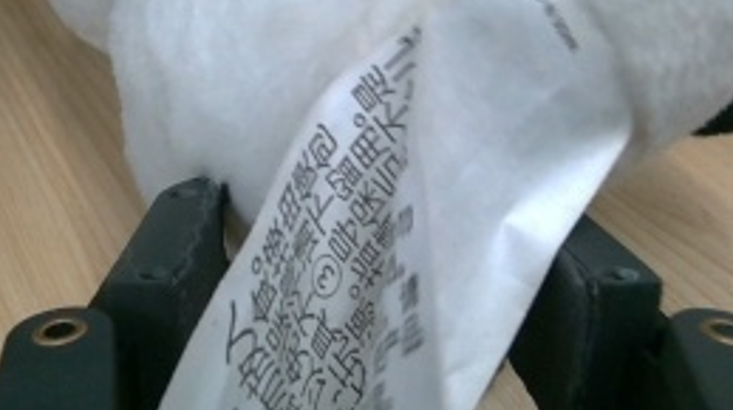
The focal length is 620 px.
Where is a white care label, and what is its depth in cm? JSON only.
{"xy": [462, 139], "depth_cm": 7.3}
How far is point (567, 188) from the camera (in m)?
0.076
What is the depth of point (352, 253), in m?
0.077
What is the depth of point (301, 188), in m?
0.079
